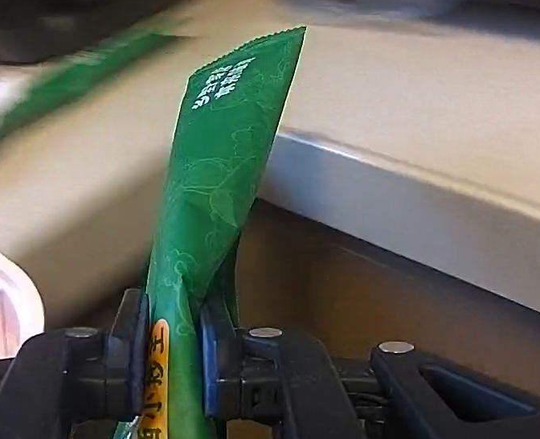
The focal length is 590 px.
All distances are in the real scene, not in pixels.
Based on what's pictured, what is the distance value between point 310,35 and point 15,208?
24.9cm

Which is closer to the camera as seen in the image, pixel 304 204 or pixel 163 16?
pixel 304 204

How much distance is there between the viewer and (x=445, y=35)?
0.401m

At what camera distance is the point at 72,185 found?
0.314 meters

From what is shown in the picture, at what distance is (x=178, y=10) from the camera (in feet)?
1.801

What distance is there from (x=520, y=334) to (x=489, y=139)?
104 millimetres

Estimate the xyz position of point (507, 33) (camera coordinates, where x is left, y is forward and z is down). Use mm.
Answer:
(-170, 387, -124)

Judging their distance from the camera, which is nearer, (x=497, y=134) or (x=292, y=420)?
(x=292, y=420)

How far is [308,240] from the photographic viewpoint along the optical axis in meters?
0.388

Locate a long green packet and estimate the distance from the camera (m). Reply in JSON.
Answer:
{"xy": [228, 141], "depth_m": 0.140}

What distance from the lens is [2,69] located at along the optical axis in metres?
0.513

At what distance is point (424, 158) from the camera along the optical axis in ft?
0.942

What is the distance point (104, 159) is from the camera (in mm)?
332

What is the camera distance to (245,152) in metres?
0.141

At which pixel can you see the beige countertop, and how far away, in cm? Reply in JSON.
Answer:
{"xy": [485, 116], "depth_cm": 30.7}

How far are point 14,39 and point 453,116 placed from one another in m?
0.390

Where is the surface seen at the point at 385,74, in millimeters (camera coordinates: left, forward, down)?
(-73, 364, -88)

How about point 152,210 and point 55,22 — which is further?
point 55,22

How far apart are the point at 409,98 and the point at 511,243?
11.2 cm
